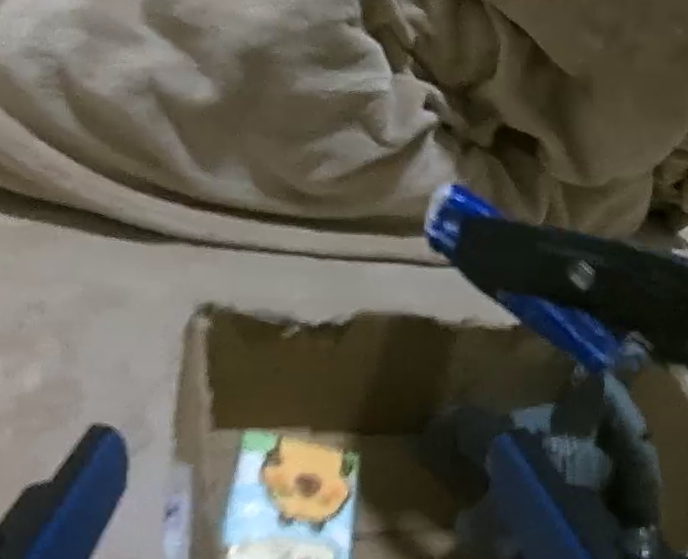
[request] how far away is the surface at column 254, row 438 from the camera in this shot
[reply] About 7 in from the camera.
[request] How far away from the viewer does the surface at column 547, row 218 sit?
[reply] Maybe 17 in.
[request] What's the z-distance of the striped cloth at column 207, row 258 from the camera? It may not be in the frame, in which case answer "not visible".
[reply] not visible
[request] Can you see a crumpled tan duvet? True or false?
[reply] True
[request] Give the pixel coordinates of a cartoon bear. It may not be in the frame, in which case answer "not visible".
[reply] column 292, row 517
